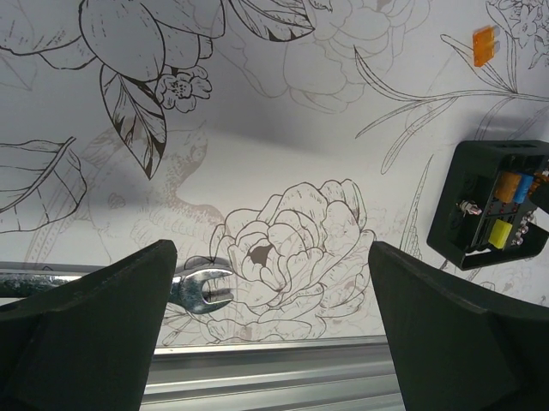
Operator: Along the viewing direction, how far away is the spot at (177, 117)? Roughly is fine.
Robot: around 156 mm
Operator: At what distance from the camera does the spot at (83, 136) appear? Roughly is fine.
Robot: around 145 mm
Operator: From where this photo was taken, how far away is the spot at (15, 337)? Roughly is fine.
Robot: around 60 mm
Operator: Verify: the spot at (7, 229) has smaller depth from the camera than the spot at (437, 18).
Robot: yes
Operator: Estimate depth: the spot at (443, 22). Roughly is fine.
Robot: around 183 mm
